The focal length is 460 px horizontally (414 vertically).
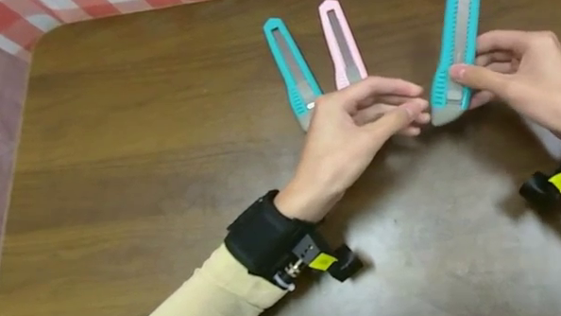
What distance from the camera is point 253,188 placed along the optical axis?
1.562 feet

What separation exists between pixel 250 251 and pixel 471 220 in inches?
8.02

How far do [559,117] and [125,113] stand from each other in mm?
444

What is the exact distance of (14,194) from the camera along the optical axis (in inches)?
21.50

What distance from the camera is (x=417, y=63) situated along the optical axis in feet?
1.525

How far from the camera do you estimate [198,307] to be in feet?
1.202

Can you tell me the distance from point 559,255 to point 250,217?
0.270m

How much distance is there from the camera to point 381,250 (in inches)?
16.51

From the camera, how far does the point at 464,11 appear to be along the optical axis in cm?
36.2

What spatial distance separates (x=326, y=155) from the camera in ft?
1.141

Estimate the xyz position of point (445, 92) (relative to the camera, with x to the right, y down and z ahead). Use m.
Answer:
(0.144, -0.063, 0.382)

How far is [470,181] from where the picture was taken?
1.354 feet

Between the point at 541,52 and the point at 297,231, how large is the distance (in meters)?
0.239

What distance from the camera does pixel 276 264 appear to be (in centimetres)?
36.8

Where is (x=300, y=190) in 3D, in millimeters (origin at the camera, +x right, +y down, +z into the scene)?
(16, 26, 348)

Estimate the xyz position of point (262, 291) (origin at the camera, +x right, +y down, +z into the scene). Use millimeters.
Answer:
(-13, 114, 368)
